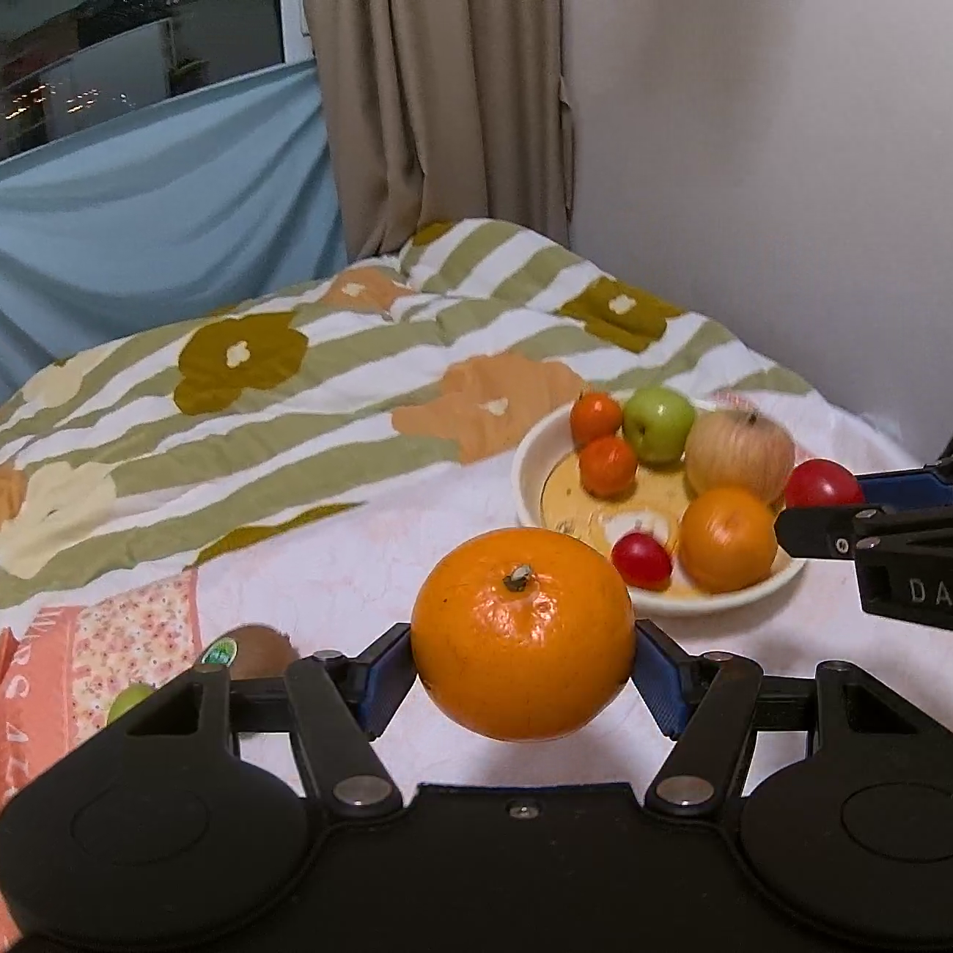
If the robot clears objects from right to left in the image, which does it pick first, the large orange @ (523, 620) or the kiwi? the large orange
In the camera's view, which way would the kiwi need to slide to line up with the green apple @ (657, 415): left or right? right
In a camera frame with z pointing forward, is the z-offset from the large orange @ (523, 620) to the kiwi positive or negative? positive
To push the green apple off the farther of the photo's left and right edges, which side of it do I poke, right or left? right
